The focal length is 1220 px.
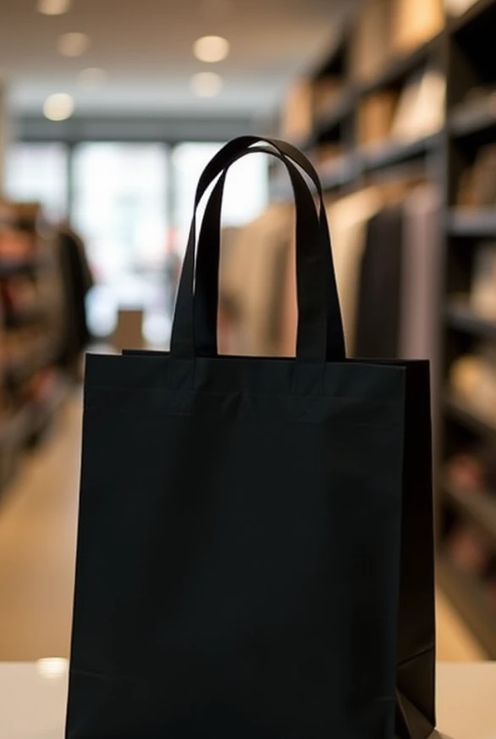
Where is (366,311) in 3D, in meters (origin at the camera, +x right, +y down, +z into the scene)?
(0.30, -0.15, 3.12)

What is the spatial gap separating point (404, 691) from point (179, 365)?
0.95ft

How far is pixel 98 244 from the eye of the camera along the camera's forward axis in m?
3.32

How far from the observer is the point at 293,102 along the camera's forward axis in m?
2.53

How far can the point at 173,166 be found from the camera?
1777 mm

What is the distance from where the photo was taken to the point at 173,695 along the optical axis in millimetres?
905

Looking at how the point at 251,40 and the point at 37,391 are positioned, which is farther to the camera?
the point at 37,391

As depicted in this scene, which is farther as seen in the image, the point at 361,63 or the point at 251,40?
the point at 361,63

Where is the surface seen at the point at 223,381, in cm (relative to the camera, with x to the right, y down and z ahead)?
(-2, 1, 88)

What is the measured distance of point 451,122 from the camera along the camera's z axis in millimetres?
3526

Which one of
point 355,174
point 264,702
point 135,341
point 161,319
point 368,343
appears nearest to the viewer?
point 264,702

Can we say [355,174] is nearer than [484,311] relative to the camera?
No

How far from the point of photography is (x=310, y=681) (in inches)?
34.2

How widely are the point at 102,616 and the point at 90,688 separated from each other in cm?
6

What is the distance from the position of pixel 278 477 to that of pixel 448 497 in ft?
9.65

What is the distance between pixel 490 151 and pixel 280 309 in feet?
2.41

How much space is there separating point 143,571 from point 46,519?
9.27ft

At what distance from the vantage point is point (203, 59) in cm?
177

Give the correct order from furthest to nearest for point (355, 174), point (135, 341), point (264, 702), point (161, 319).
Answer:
1. point (355, 174)
2. point (161, 319)
3. point (135, 341)
4. point (264, 702)

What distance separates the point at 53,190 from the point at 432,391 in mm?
1354

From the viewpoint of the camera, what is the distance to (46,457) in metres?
5.70

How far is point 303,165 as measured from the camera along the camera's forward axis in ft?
2.88

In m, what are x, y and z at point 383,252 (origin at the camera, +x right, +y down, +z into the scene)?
(0.36, -0.31, 3.27)
